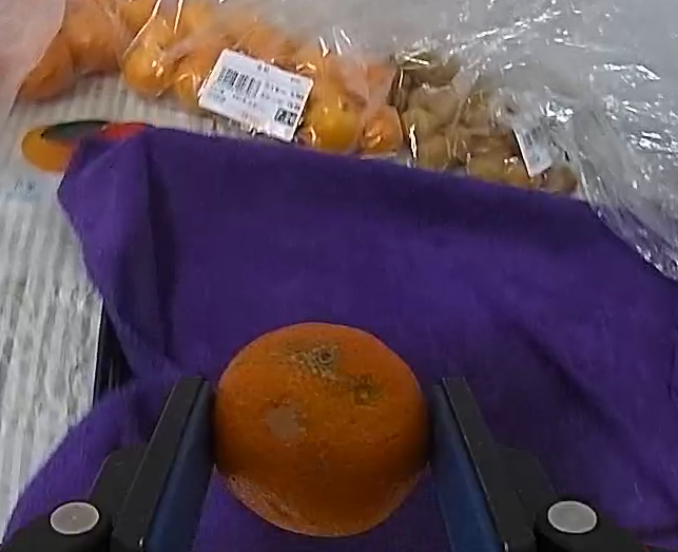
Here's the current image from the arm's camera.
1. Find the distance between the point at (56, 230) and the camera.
About 281 millimeters
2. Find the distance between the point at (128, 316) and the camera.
About 233 millimeters
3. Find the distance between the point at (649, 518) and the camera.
About 277 millimeters
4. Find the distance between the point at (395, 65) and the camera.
About 387 millimeters
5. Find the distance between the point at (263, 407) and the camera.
About 109 millimeters
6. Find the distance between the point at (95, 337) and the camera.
About 256 millimeters
